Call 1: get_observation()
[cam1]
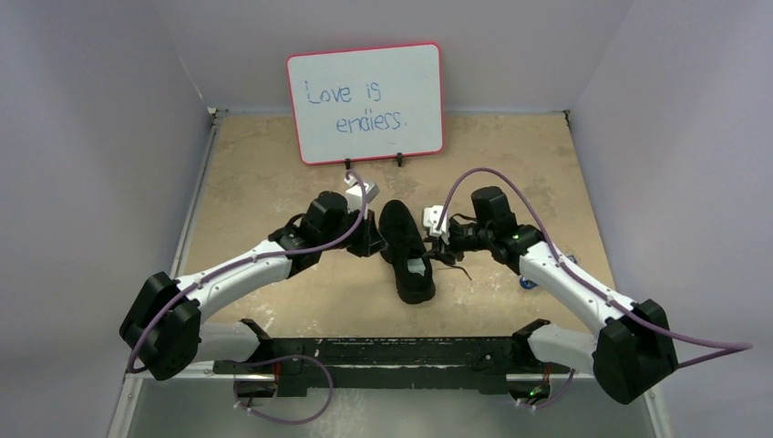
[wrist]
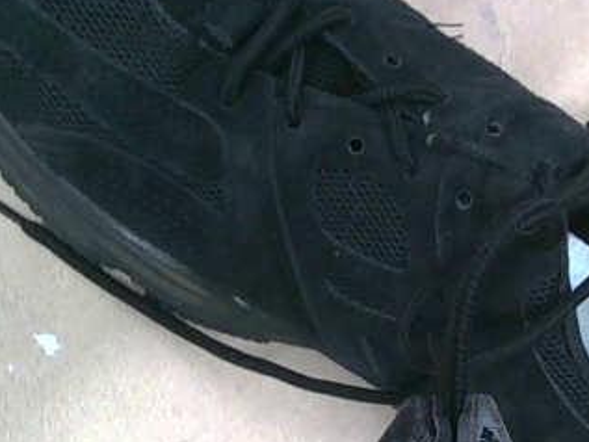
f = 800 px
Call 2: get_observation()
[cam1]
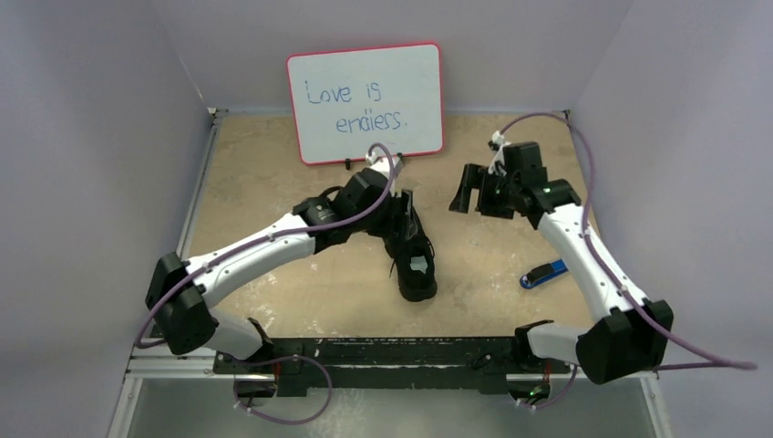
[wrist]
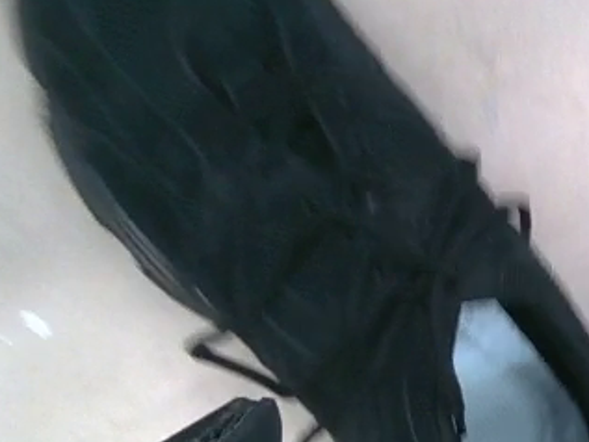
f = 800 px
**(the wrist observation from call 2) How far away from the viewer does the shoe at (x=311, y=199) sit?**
23 cm

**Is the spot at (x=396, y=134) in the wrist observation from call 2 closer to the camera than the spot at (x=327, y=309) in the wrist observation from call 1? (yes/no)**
no

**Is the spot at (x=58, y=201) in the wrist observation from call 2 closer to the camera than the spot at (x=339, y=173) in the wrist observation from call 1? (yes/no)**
no

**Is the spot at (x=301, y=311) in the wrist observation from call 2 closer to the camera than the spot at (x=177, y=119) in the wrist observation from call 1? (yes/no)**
no

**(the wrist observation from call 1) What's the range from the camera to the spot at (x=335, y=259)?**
20 cm

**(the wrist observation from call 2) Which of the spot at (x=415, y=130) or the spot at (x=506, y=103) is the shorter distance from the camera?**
the spot at (x=415, y=130)

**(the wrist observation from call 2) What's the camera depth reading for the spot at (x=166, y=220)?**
24 cm

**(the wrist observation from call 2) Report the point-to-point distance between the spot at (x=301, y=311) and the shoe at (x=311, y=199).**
3 cm

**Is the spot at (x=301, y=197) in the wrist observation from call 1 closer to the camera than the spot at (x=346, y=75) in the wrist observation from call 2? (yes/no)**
yes

